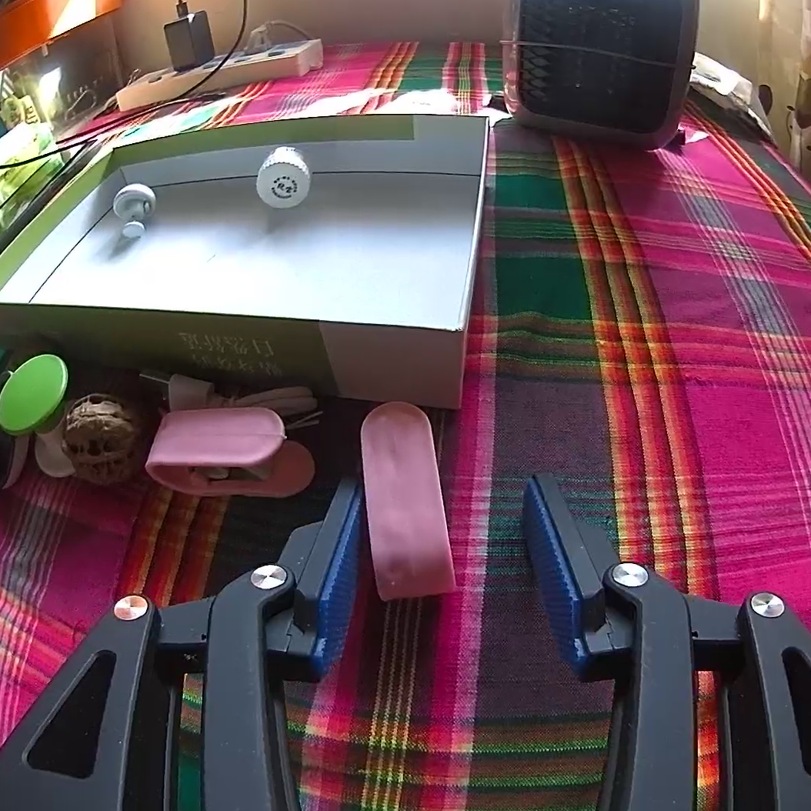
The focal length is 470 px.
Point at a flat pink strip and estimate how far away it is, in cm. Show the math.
Pixel: (404, 505)
Endpoints: (365, 506), (442, 494)
Apparent size = √((442 − 365)² + (506 − 494)²) = 78 px
Actual size ≈ 1.8 cm
Distance = focal length × actual size / apparent size = 470 × 1.8 / 78 = 10.8 cm
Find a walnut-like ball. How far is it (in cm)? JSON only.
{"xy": [96, 439], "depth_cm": 11.3}
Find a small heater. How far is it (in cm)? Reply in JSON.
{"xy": [600, 58], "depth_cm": 21.8}
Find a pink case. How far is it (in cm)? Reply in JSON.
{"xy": [223, 447], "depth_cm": 11.1}
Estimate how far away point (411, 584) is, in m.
0.10
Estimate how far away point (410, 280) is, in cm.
18.1
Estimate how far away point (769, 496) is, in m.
0.12
